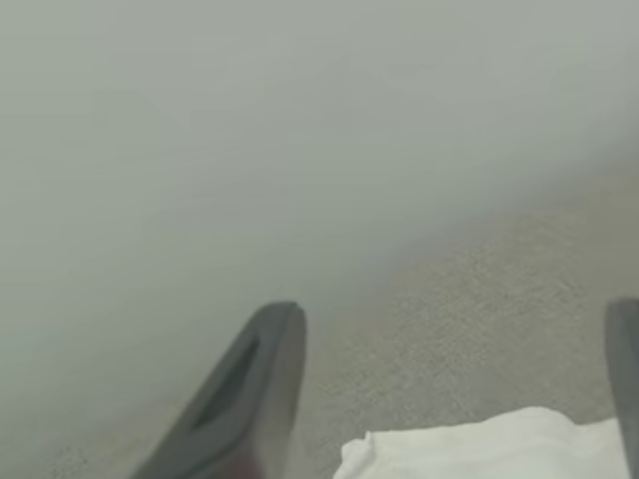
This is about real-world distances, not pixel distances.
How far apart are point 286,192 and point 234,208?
0.03 meters

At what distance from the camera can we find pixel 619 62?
56.4 cm

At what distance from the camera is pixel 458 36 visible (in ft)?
1.67

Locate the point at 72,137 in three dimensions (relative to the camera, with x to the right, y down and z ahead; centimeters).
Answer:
(-13.5, -5.7, 46.5)

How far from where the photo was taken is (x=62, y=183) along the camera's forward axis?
0.47 m

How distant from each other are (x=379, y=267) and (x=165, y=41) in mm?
215

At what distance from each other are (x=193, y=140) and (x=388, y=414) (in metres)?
0.24

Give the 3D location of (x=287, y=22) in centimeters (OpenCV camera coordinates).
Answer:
(-1.7, -13.0, 47.2)

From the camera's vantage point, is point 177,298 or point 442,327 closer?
point 442,327

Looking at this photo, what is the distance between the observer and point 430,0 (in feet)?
1.62

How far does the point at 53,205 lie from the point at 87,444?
16.6 centimetres

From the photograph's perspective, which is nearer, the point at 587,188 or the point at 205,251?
the point at 587,188

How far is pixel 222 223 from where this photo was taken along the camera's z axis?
0.52m

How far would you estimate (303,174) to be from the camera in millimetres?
519

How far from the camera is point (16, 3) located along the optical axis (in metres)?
0.43

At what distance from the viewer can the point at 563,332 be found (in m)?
0.32

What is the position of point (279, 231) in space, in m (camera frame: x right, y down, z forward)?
(-0.025, -0.006, 0.533)

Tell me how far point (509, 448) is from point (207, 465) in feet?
0.67

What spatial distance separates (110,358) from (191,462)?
0.47 meters

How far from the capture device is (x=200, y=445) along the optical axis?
8.7 centimetres

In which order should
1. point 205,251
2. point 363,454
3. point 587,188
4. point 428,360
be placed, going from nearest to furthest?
point 363,454 → point 428,360 → point 587,188 → point 205,251

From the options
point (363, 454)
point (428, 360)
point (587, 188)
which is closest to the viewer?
point (363, 454)
